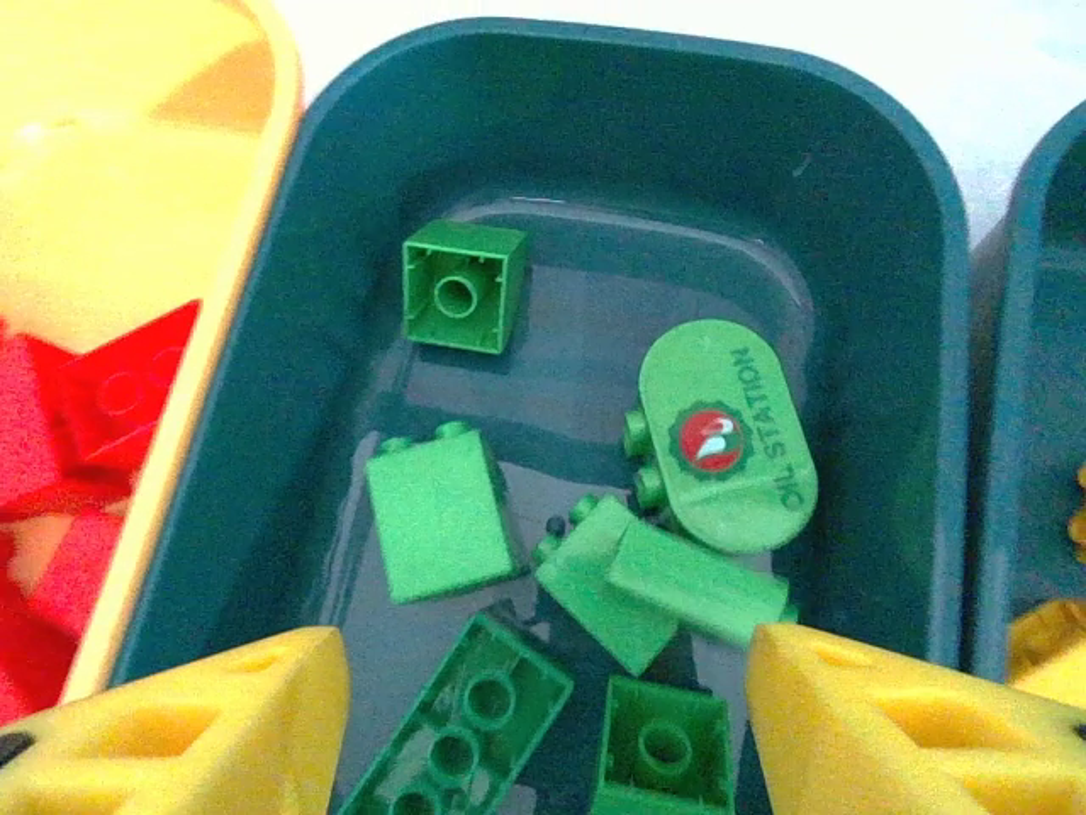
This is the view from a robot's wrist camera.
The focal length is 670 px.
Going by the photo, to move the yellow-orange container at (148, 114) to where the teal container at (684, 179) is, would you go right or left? right
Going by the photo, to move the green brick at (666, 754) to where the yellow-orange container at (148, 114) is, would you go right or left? left
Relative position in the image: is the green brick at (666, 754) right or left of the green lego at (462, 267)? right
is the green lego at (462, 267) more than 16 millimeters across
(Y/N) Y
